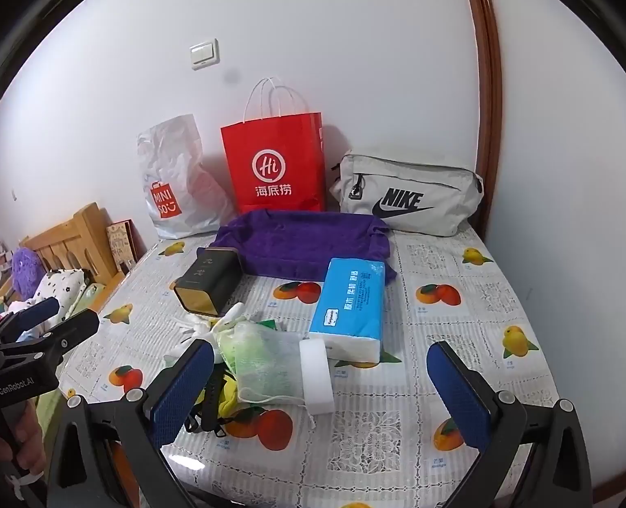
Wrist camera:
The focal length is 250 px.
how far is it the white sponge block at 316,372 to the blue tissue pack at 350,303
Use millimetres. Approximately 106 mm.
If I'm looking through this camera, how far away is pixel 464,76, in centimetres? Approximately 49.0 cm.
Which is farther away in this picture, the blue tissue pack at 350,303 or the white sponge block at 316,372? The blue tissue pack.
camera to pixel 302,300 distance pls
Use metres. Approximately 0.419 m.
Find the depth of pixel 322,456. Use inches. Approximately 8.0 in.
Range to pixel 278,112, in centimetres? Approximately 62.1 cm.
